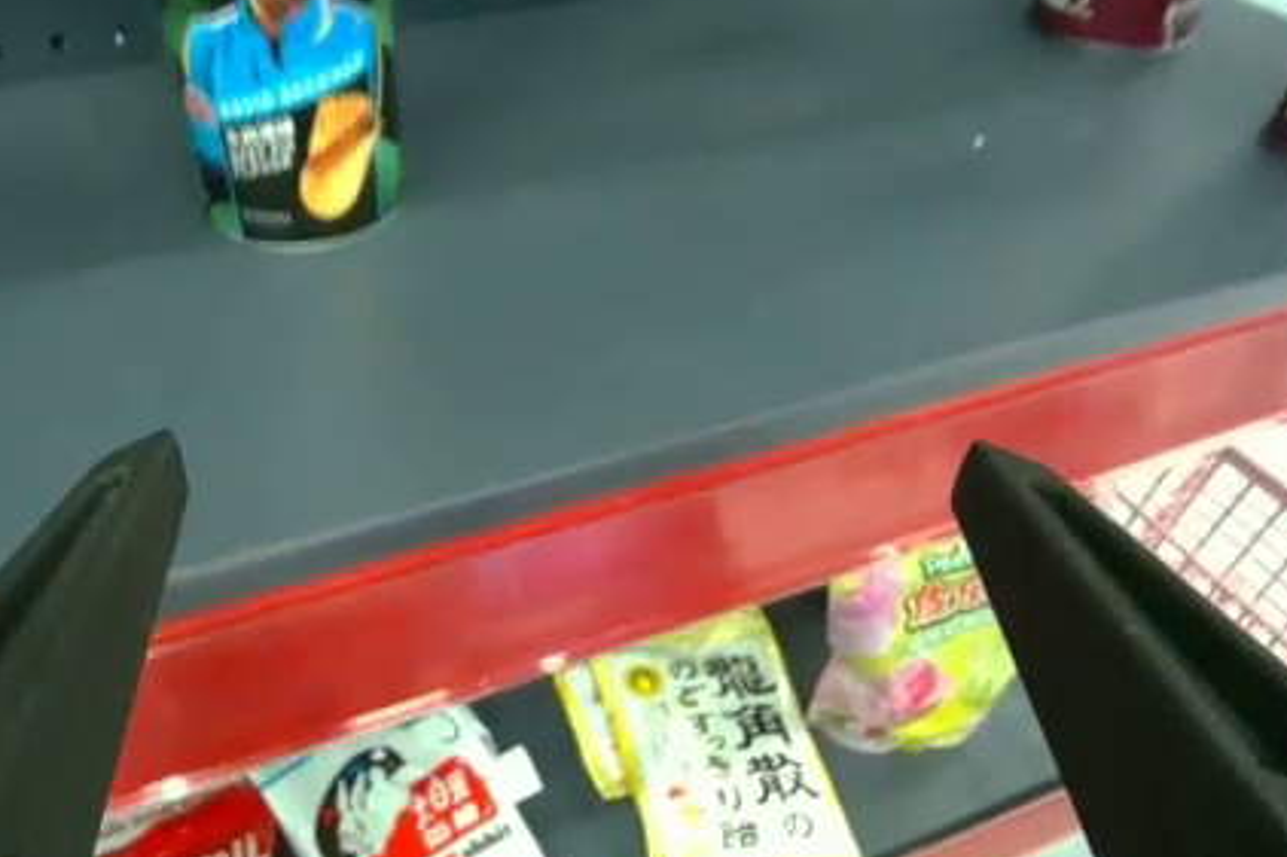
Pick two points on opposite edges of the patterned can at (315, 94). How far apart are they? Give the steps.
Actual span ≈ 6.1 cm
Endpoints: (183, 99), (393, 92)
Span in the image = √((393 - 183)² + (99 - 92)²) = 210 px
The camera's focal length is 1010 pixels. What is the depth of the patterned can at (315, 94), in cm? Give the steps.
Distance from the camera = focal length × actual span / span in the image = 1010 × 6.1 / 210 = 29.3 cm
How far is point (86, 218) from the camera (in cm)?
33.5
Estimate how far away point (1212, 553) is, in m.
0.600
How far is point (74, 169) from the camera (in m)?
0.359
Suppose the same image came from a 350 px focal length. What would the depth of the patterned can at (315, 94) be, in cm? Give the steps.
Distance from the camera = focal length × actual span / span in the image = 350 × 6.1 / 210 = 10.2 cm
